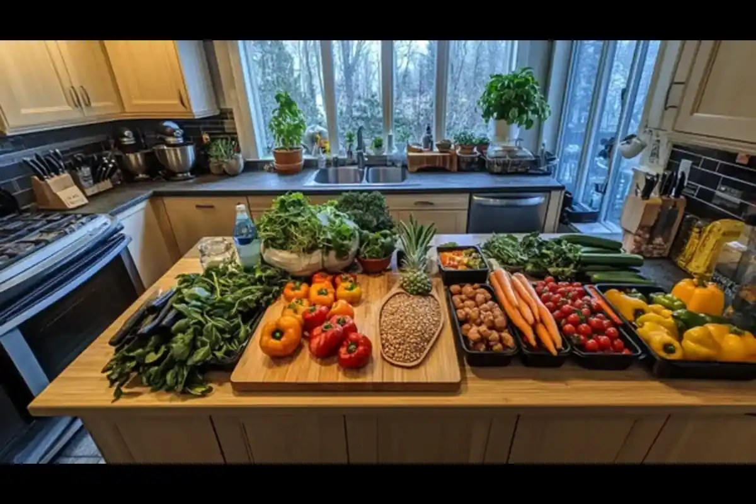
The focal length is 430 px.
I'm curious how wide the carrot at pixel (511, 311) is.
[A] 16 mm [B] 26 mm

[B] 26 mm

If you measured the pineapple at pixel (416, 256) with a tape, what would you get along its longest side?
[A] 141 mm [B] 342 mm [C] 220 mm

[C] 220 mm

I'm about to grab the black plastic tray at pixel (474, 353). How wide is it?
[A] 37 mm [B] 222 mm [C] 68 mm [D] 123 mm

[D] 123 mm

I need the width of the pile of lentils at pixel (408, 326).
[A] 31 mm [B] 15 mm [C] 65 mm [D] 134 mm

[D] 134 mm

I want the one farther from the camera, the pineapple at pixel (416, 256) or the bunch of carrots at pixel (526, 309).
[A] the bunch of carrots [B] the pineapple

[B] the pineapple

